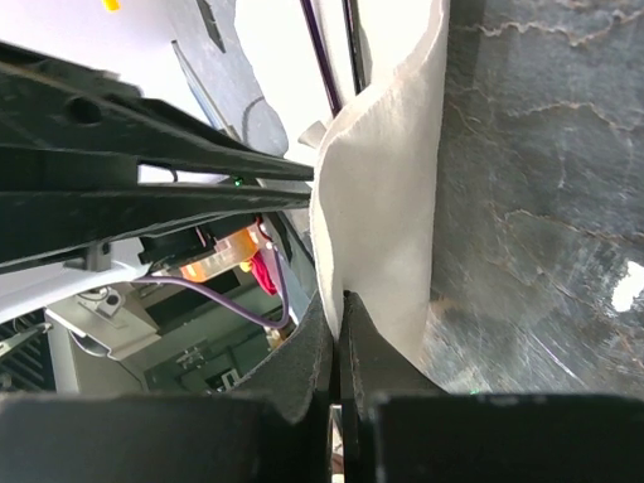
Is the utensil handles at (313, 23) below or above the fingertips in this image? above
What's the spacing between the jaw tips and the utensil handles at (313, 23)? roughly 9.3 cm
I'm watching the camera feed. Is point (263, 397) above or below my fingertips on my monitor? below
